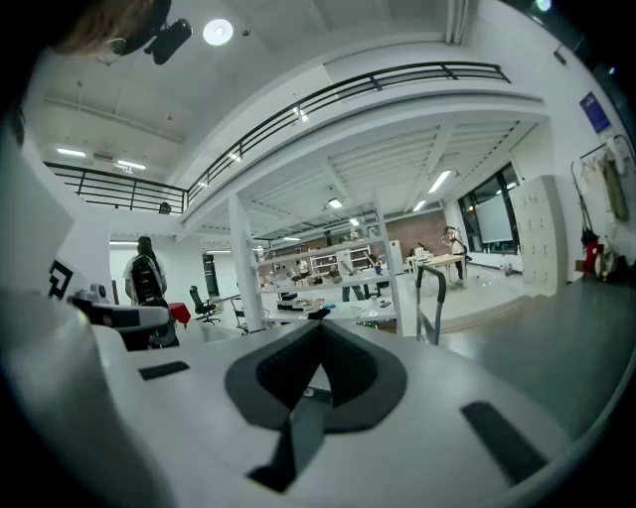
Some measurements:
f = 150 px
If I'm looking through this camera, how far away is pixel column 328, row 190? Answer: 337 cm
What's the depth to pixel column 265, row 280? Answer: 228 cm
Looking at this photo, what's the depth of pixel column 396, row 182? Answer: 329 cm
Between pixel column 357, row 174 and pixel column 418, row 224, which is at greater depth? Answer: Pixel column 418, row 224
depth from camera for pixel column 308, row 143 Answer: 167 cm
